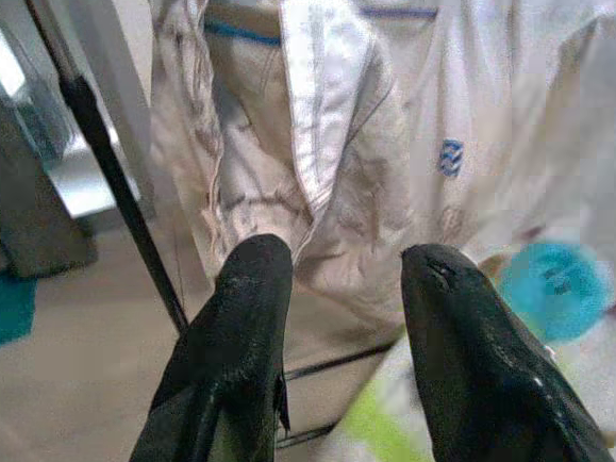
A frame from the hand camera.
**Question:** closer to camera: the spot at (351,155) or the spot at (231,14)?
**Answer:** The spot at (231,14) is the nearer one.

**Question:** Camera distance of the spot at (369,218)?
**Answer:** 505 mm or so.

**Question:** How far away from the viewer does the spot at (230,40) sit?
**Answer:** It's roughly 412 mm from the lens.

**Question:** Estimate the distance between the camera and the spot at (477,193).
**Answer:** I'd say 578 mm.

